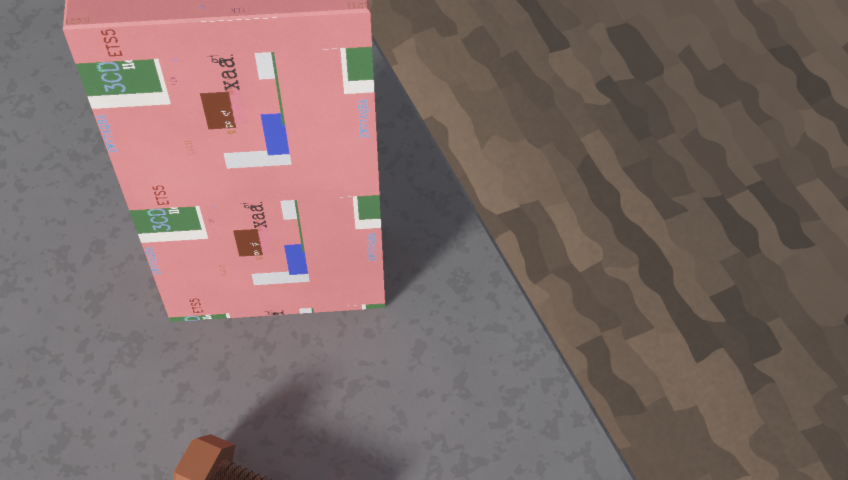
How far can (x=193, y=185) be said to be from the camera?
42.6cm

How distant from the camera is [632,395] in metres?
1.307

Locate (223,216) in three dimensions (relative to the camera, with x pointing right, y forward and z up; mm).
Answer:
(-69, 444, 8)

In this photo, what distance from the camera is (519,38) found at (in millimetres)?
1542

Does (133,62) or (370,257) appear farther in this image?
(370,257)

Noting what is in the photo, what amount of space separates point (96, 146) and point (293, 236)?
0.450 ft

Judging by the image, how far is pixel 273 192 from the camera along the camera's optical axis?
1.423 feet

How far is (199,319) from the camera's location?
50.8 centimetres

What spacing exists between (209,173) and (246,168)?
12 mm

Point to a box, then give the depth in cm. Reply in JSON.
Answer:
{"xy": [241, 148], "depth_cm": 41.0}

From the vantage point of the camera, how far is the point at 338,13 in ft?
1.176

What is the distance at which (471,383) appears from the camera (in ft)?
1.627

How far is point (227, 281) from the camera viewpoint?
48.4cm

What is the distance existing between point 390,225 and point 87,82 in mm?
182

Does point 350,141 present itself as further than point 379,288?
No

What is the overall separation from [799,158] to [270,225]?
1.114m

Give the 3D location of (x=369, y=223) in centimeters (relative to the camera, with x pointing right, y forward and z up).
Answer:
(-1.9, 45.5, 0.6)

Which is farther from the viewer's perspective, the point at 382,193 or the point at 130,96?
the point at 382,193
